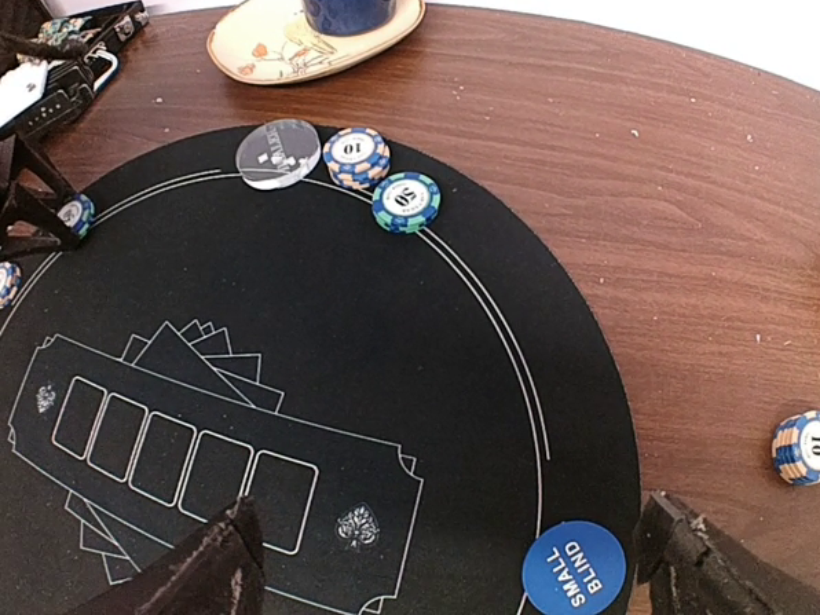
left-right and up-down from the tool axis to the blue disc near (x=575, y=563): right by 0.056 meters; down by 0.101 meters
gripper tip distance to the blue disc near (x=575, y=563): 0.126 meters
